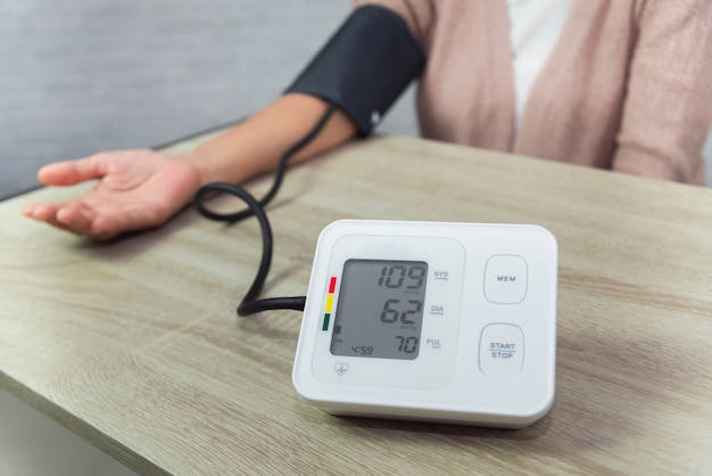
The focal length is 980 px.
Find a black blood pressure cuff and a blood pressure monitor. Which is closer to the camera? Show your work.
Black blood pressure cuff: at (364, 66), depth ~ 90.4 cm
Blood pressure monitor: at (431, 322), depth ~ 58.2 cm
Compare the depths: 58.2 < 90.4
Closer: blood pressure monitor
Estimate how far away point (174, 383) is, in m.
0.617
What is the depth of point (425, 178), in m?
0.799
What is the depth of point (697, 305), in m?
0.622
